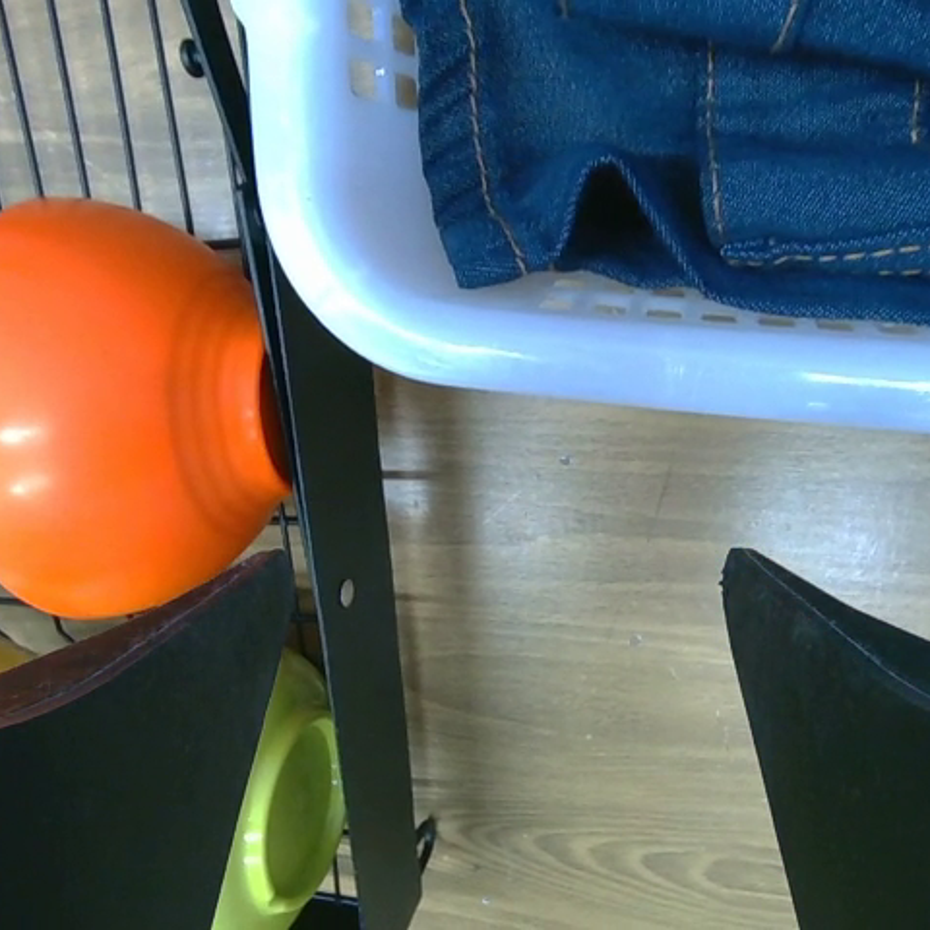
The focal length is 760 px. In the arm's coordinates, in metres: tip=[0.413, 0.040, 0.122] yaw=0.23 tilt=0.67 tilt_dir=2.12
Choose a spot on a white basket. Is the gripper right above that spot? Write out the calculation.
White basket: pixel (332, 66)
Spot straight below the gripper: (591, 453)
Offset right in the image ≈ -0.031 m
Offset up in the image ≈ 0.092 m
Image right, in the arm's axes = (cos(yaw), sin(yaw)) = (cos(0.23), sin(0.23)) = (0.974, 0.228)
Image up, in the arm's axes = (-sin(yaw), cos(yaw)) = (-0.228, 0.974)
Move = offset right × image right + offset up × image up = -0.031 × (0.974, 0.228) + 0.092 × (-0.228, 0.974) = (-0.051, 0.083) m
Goal = tip + move = (0.413, 0.040) + (-0.051, 0.083) = (0.362, 0.123) m
Length of the move = √((-0.051)² + 0.083²) = 0.097 m
Lined up (within 0.02 m)? 0.097 ≥ 0.02, so no
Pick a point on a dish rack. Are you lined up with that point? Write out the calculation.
Dish rack: pixel (49, 124)
Spot straight below the gripper: (591, 453)
Offset right in the image ≈ -0.184 m
Offset up in the image ≈ 0.109 m
Image right, in the arm's axes = (cos(yaw), sin(yaw)) = (cos(0.23), sin(0.23)) = (0.974, 0.228)
Image up, in the arm's axes = (-sin(yaw), cos(yaw)) = (-0.228, 0.974)
Move = offset right × image right + offset up × image up = -0.184 × (0.974, 0.228) + 0.109 × (-0.228, 0.974) = (-0.204, 0.064) m
Goal = tip + move = (0.413, 0.040) + (-0.204, 0.064) = (0.209, 0.104) m
Length of the move = √((-0.204)² + 0.064²) = 0.214 m
Lined up (within 0.02 m)? 0.214 ≥ 0.02, so no
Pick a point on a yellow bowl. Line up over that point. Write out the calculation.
Yellow bowl: pixel (289, 828)
Spot straight below the gripper: (591, 453)
Offset right in the image ≈ -0.080 m
Offset up in the image ≈ -0.104 m
Image right, in the arm's axes = (cos(yaw), sin(yaw)) = (cos(0.23), sin(0.23)) = (0.974, 0.228)
Image up, in the arm's axes = (-sin(yaw), cos(yaw)) = (-0.228, 0.974)
Move = offset right × image right + offset up × image up = -0.080 × (0.974, 0.228) + (-0.104) × (-0.228, 0.974) = (-0.054, -0.120) m
Goal = tip + move = (0.413, 0.040) + (-0.054, -0.120) = (0.359, -0.080) m
Length of the move = √((-0.054)² + (-0.120)²) = 0.132 m
Lined up to begin with (within 0.02 m)? 0.132 ≥ 0.02, so no
